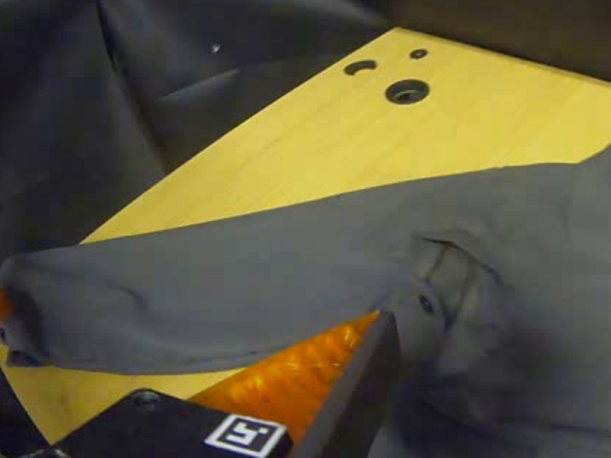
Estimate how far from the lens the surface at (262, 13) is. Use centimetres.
Approximately 61.5 centimetres.
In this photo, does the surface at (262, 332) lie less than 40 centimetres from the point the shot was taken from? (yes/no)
yes
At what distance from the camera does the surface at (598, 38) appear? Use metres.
The surface at (598, 38) sits about 0.350 metres away.
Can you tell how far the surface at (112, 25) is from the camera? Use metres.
Roughly 0.630 metres.
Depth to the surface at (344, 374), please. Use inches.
Depth: 4.8 inches.
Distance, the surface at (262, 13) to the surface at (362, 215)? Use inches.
About 16.7 inches.
